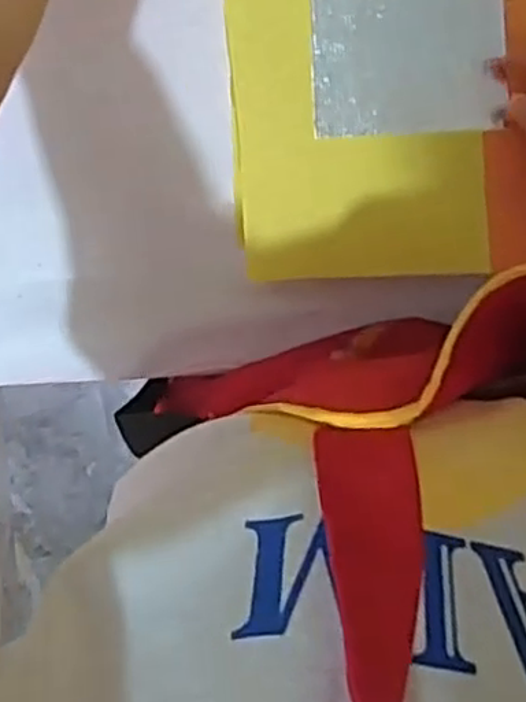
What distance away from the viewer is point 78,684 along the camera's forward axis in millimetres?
183

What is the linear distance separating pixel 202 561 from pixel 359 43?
0.860 feet

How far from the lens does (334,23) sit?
0.371 metres

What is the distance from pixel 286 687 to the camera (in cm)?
18.0

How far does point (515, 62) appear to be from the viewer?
358 millimetres

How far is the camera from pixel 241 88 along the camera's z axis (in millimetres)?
382

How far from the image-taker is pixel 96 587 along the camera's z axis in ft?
0.671

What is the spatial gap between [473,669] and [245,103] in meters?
0.269

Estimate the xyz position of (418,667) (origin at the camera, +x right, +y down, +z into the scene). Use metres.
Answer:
(0.031, 0.062, 0.190)

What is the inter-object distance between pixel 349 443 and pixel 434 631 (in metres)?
0.045

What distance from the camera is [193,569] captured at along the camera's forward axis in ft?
0.676

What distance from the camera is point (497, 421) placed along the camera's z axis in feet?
0.803

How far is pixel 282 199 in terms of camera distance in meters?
0.387

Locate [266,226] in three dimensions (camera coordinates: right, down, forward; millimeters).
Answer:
(1, -61, 390)

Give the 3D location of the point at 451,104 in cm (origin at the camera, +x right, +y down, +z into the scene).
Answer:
(8.8, -11.6, 37.6)
